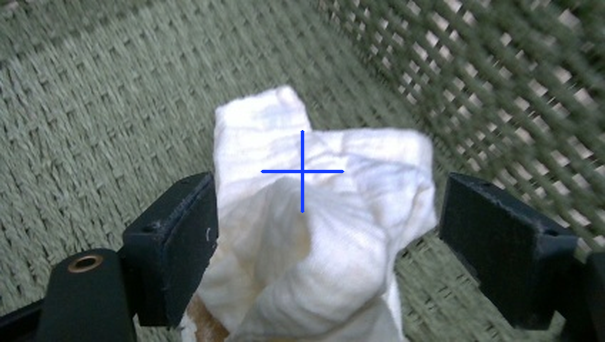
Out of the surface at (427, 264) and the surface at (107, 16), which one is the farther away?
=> The surface at (107, 16).
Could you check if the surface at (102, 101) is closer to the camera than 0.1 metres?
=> No.
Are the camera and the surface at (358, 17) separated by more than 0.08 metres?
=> Yes.
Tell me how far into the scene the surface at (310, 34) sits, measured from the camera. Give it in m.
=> 0.208 metres.
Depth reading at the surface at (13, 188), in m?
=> 0.172 metres.
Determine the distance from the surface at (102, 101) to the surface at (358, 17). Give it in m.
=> 0.166 metres.
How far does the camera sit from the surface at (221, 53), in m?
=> 0.204 metres.
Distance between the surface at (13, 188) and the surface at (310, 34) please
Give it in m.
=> 0.198 metres.
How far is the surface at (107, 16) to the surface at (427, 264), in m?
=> 0.259 metres.
